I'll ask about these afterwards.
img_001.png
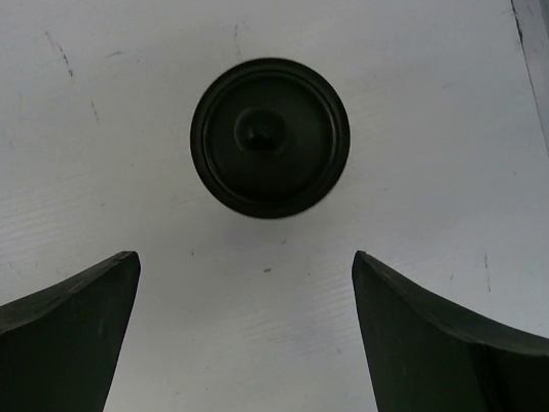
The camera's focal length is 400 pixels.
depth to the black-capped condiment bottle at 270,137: 117mm
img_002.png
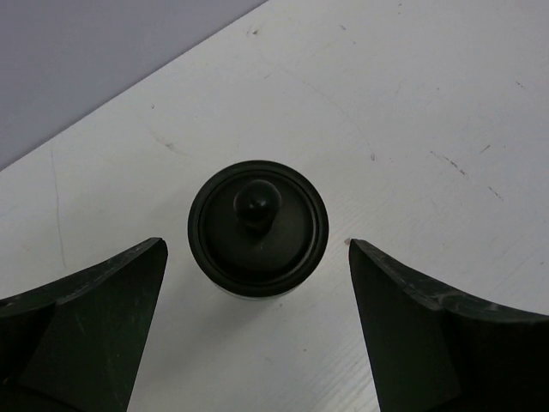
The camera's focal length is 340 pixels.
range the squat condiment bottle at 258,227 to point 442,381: 73mm
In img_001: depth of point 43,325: 84mm
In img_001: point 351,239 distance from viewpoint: 266mm
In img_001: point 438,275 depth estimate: 266mm
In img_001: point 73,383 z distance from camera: 97mm
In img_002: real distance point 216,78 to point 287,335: 219mm
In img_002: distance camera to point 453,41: 308mm
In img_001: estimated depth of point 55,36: 260mm
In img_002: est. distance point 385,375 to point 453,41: 319mm
